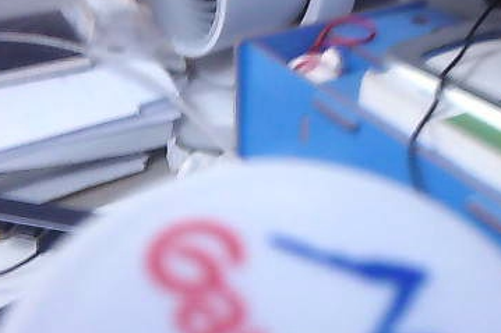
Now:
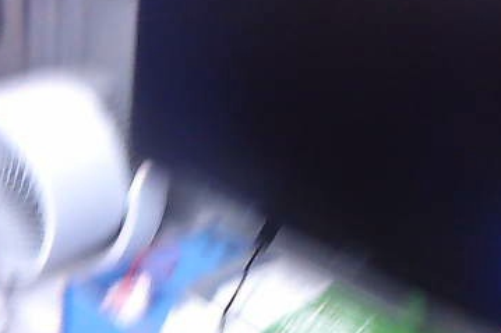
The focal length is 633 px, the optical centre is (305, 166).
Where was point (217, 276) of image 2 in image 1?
[427, 43]
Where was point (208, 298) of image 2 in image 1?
[417, 64]
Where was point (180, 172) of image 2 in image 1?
out of view
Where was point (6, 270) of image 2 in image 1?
[178, 56]
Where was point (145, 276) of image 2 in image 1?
[335, 50]
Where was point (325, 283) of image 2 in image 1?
out of view
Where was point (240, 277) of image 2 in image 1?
[460, 48]
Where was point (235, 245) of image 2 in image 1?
[451, 20]
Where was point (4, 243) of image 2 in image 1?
[176, 21]
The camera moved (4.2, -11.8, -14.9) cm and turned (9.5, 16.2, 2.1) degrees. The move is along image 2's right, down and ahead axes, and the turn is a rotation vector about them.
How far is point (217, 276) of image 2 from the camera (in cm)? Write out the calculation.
In image 1: (427, 43)
Lens distortion: small
Without the rotation = (427, 43) rotated by (-9.5, -16.2, -2.1) degrees = (243, 150)
Disparity in y = 150 − 276 = -126 px
Pixels from centre = 150 − 166 = -16 px
Depth = (focal length × move down − pixels from centre × move ahead) / disparity = (633 × (-11.8) − (-16) × (-14.9)) / (-126) = (-7469.4 − 238.4) / (-126) = -7707.8 / (-126) = 61.2 cm
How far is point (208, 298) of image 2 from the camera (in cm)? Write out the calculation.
In image 1: (417, 64)
Lens distortion: small
Without the rotation = (417, 64) rotated by (-9.5, -16.2, -2.1) degrees = (234, 170)
Disparity in y = 170 − 298 = -128 px
Pixels from centre = 170 − 166 = 4 px
Depth = (focal length × move down − pixels from centre × move ahead) / disparity = (633 × (-11.8) − 4 × (-14.9)) / (-128) = (-7469.4 − (-59.6)) / (-128) = -7409.8 / (-128) = 57.9 cm
